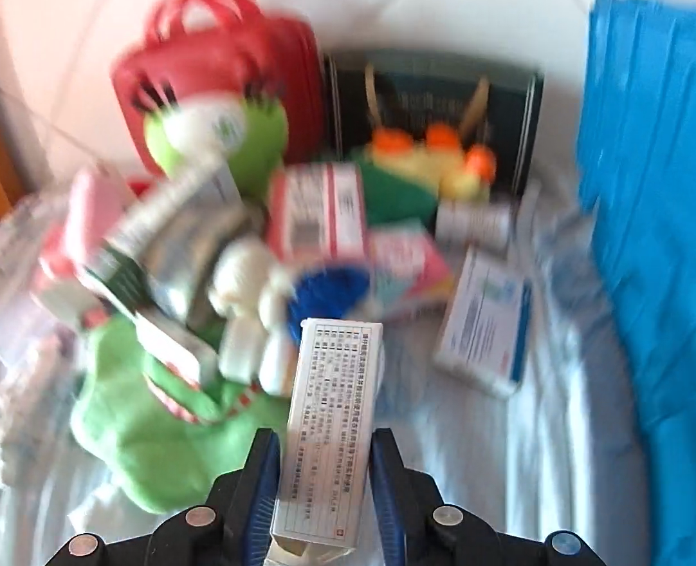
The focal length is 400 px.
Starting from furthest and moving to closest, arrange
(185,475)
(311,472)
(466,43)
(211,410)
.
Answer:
1. (466,43)
2. (211,410)
3. (185,475)
4. (311,472)

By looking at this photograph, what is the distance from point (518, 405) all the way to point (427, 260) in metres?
0.143

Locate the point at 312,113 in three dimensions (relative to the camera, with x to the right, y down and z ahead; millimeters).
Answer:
(-41, -216, 469)

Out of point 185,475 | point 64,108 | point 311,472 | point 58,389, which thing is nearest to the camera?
point 311,472

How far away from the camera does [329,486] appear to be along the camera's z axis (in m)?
0.107

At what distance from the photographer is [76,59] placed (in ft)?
1.880

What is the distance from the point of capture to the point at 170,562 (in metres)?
0.056

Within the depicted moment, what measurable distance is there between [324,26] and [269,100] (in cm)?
31.2

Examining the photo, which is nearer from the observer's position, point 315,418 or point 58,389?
point 315,418

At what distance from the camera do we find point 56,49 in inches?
21.70

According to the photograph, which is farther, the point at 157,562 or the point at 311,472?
the point at 311,472

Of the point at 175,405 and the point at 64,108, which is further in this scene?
the point at 64,108

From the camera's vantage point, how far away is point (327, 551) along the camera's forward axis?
0.347 feet

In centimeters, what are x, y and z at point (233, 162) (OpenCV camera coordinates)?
(-9.6, -10.5, 31.8)

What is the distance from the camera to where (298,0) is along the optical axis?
0.506 metres

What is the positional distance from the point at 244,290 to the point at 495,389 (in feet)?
0.640

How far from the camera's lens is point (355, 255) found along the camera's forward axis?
28.3 cm

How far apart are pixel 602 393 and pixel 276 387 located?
0.862ft

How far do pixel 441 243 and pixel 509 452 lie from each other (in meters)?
0.229

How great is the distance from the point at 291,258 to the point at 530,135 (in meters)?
0.354

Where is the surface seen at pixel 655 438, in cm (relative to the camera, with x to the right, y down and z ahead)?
(22.9, 10.2, 20.8)

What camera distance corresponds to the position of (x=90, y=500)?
21.7 cm

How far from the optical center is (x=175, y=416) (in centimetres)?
23.1
